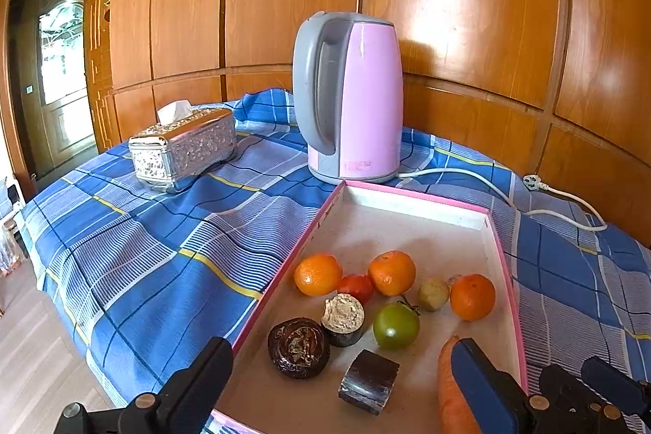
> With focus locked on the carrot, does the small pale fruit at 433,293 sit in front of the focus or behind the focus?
behind the focus
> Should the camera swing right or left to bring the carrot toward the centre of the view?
right
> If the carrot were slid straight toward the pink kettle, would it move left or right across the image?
left
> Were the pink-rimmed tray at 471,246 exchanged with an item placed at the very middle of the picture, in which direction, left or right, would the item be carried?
right
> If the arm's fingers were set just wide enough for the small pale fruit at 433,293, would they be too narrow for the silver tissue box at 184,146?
yes
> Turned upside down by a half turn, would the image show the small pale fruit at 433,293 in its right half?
no
